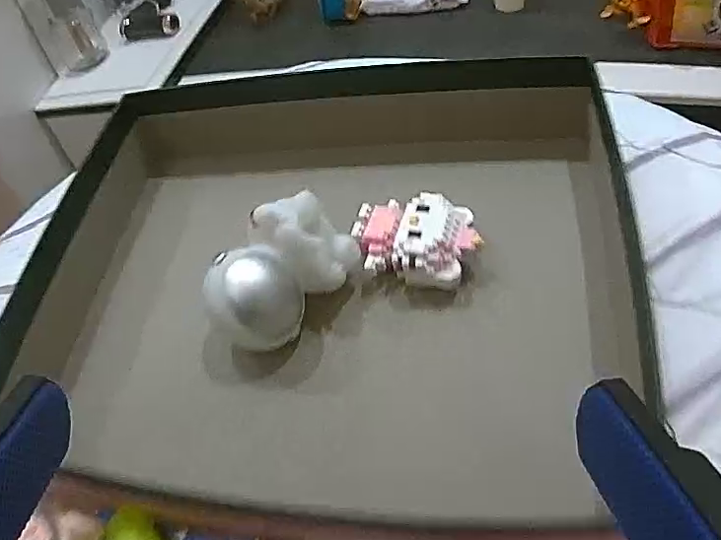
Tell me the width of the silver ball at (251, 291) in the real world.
4.1 centimetres
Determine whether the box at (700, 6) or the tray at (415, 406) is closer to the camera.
the tray
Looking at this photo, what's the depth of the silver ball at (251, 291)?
25.8 centimetres
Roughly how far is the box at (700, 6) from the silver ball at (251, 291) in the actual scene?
90.0 centimetres
